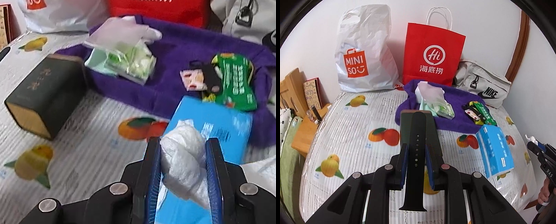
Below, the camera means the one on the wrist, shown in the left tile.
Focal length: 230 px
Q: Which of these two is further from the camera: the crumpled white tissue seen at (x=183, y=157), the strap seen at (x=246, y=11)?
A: the strap
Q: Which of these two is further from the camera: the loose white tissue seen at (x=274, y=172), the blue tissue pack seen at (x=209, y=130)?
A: the blue tissue pack
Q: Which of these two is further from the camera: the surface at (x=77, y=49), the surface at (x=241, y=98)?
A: the surface at (x=77, y=49)
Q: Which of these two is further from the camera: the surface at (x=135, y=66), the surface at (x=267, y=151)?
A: the surface at (x=135, y=66)
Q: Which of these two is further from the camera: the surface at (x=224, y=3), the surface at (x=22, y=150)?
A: the surface at (x=224, y=3)
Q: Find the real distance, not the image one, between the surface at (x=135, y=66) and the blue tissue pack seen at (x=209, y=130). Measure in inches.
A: 7 inches
